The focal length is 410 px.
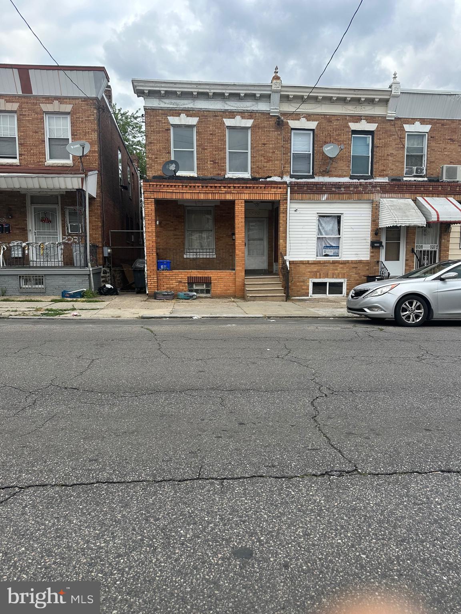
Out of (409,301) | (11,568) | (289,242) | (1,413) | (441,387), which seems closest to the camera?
(11,568)

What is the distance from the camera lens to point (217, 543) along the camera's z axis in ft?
7.54

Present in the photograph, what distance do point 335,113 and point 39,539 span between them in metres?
16.7

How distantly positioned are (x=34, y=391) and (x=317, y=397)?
3302 mm

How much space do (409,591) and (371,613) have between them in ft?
0.83

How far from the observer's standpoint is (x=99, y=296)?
15000 mm

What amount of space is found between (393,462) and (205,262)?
47.2 feet

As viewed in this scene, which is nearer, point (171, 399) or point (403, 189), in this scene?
point (171, 399)

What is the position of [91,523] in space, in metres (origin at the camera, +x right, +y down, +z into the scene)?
(-0.83, 1.30, 2.46)

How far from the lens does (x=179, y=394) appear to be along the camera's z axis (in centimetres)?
476

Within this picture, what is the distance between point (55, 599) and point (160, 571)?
0.50 meters

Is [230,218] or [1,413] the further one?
[230,218]

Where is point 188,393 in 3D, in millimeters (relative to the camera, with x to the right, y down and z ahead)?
(-489, 1014, 4801)

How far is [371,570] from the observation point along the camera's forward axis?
2.11m

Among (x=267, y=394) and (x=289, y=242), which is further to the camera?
(x=289, y=242)

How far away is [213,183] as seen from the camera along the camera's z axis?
48.8 feet

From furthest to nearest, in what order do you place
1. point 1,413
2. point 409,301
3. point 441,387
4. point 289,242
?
point 289,242, point 409,301, point 441,387, point 1,413

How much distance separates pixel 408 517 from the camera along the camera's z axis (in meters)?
2.54

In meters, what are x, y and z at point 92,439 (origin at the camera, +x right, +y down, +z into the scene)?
(-1.20, 1.16, 3.58)

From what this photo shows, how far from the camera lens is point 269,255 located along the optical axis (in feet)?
58.1

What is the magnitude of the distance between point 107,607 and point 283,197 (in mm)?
14780

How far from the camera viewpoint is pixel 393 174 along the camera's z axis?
16062 mm

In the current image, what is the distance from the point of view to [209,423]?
3932 mm
